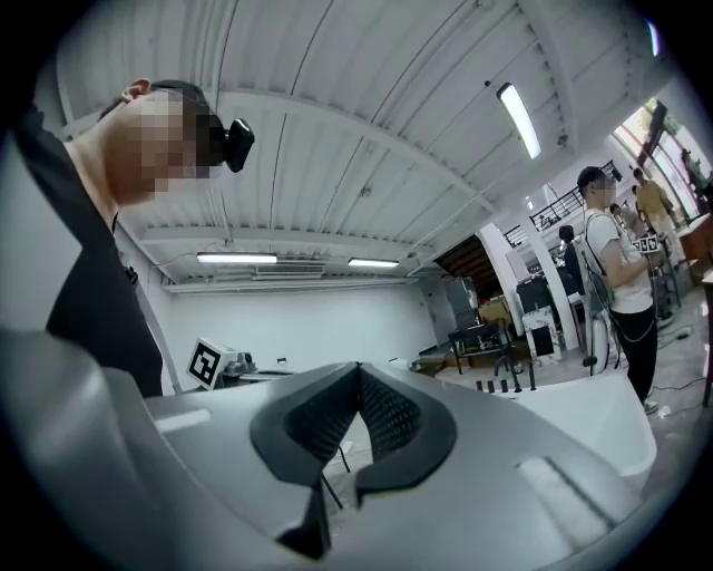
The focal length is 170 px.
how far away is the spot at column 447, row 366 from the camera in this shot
3246 millimeters.
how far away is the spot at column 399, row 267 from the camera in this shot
4205 millimeters.
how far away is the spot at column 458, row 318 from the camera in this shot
3381 millimeters.
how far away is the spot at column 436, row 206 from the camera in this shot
2453 millimeters.
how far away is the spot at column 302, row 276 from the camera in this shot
3234 millimeters.
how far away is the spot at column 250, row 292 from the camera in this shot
3090 millimeters.
